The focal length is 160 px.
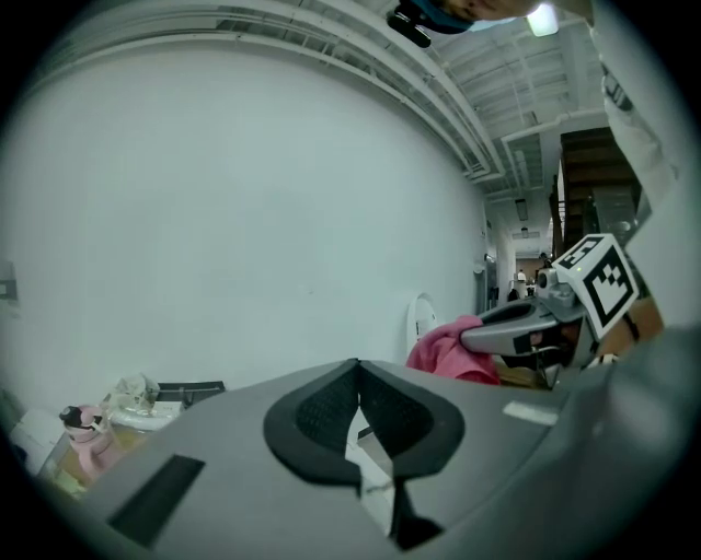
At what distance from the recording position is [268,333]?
63.3 centimetres

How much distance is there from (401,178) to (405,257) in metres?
0.59

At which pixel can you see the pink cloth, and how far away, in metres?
(452, 353), 0.160 metres

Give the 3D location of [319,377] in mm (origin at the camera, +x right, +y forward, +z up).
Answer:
(-18, 82, -54)

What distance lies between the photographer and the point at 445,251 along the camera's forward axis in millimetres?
1409

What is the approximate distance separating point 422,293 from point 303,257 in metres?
0.81

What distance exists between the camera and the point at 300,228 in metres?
0.70

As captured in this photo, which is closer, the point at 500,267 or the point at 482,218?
the point at 482,218

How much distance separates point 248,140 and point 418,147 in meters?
1.42

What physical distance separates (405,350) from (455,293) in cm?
87.9

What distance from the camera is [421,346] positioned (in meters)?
0.20

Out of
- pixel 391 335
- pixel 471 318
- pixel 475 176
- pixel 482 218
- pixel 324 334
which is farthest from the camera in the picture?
pixel 482 218

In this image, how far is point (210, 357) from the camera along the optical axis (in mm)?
499

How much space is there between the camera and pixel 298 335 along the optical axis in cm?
70.1

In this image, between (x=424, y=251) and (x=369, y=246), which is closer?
(x=369, y=246)

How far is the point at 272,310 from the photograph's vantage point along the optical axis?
64.2 cm

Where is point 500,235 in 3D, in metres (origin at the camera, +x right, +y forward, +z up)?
(3.422, 3.009, 1.016)

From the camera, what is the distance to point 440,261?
1.36 m
